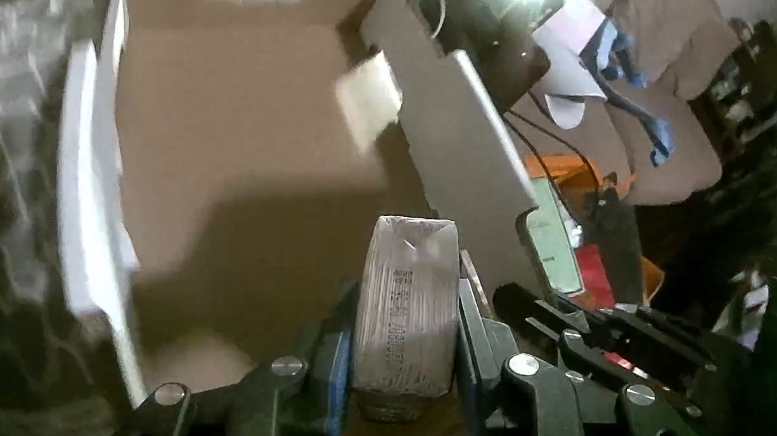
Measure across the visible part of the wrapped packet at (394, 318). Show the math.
True size ≈ 2.5 cm
Edge pixels: (357, 315), (456, 324)
Size in the image = √((456 - 357)² + (324 - 315)²) = 99 px
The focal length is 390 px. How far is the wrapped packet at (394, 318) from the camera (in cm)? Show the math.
Distance = focal length × true size / size in the image = 390 × 2.5 / 99 = 9.8 cm
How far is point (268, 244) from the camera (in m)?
0.169
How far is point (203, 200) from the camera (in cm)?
16.2
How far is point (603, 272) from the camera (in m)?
0.419
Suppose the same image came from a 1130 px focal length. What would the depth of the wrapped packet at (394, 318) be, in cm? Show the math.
Distance = focal length × true size / size in the image = 1130 × 2.5 / 99 = 28.5 cm
